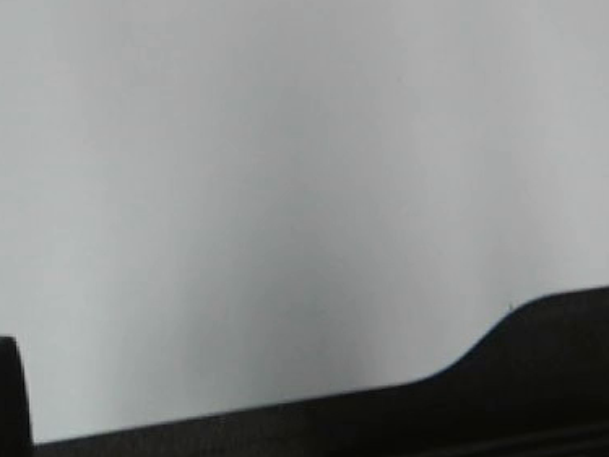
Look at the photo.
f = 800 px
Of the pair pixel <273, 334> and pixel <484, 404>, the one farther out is pixel <484, 404>.
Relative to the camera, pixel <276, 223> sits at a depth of 0.268 metres.
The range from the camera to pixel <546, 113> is 0.276 metres.
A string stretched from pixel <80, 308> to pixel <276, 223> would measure 0.067 metres.
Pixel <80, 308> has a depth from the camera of 0.262 metres.
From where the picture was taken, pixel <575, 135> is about 0.275 metres away.
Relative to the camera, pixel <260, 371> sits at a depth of 0.264 metres.
